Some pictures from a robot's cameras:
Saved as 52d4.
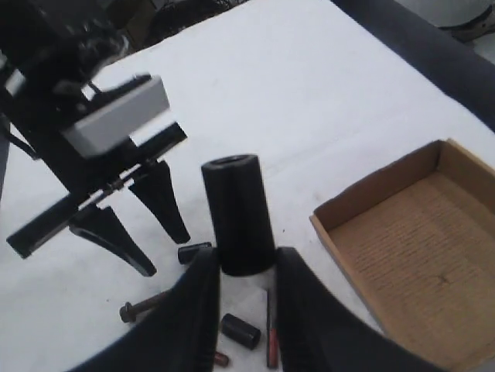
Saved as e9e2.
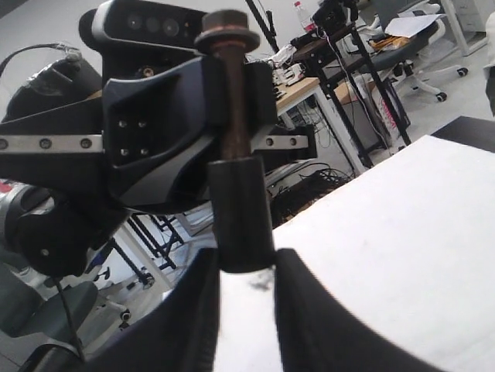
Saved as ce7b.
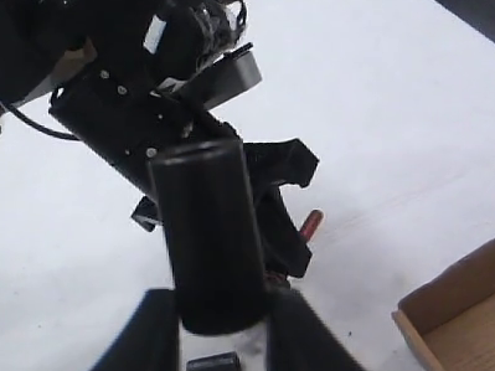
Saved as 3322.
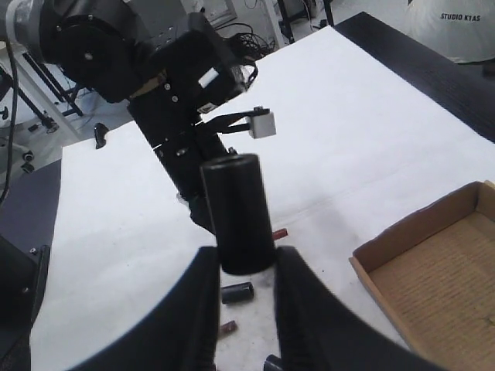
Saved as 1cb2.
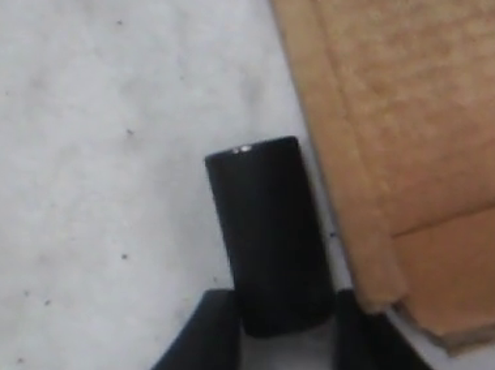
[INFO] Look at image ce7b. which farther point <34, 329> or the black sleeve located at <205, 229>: point <34, 329>
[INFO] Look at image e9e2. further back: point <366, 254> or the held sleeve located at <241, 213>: point <366, 254>
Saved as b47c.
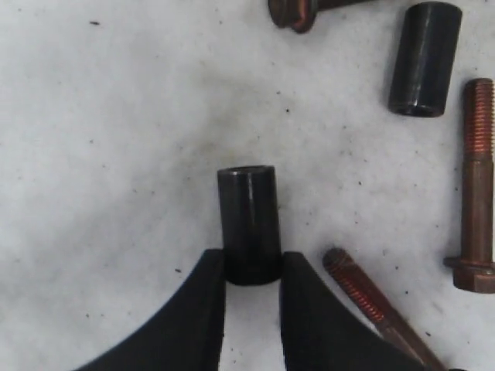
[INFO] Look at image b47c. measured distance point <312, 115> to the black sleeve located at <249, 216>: 44 mm
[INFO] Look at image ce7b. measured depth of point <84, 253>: 544 mm
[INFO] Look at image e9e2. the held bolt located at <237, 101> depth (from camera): 114 mm
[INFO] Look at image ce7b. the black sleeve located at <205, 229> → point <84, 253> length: 459 mm
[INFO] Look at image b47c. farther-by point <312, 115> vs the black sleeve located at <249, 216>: 21 mm
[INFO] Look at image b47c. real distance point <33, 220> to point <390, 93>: 121 mm
